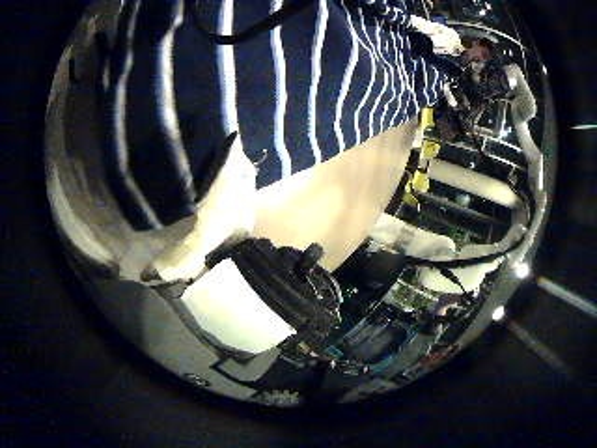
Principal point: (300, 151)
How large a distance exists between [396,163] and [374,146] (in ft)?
0.509

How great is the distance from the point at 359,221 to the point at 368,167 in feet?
0.347

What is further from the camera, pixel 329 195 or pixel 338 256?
pixel 338 256

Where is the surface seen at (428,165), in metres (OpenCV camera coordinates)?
(2.178, 0.241, 1.870)

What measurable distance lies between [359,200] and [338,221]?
49mm

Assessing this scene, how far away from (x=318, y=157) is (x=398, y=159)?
27.8 centimetres

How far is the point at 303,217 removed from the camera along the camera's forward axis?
0.421 ft

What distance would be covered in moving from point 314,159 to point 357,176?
9.3 cm

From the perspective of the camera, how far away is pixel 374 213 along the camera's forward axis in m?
0.267

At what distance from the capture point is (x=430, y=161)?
1827 millimetres

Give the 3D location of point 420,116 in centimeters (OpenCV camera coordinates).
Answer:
(225.1, -64.6, 208.8)

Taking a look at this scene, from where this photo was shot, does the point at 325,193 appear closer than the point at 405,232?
Yes

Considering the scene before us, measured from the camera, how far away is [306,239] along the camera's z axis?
14.2 cm

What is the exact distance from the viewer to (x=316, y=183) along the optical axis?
12.8 cm

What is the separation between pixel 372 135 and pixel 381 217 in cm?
35.4

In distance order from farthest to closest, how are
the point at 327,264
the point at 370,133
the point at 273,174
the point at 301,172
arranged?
the point at 327,264 → the point at 370,133 → the point at 301,172 → the point at 273,174

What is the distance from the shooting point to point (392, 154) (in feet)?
0.819

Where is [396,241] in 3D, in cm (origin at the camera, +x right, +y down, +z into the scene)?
(28.0, 26.5, 31.4)

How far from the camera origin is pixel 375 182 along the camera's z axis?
8.78 inches

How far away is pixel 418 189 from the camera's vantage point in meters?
2.627

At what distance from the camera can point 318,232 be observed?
15.1 centimetres

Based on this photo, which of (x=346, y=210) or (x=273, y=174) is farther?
(x=346, y=210)

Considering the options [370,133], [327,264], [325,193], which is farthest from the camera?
[327,264]
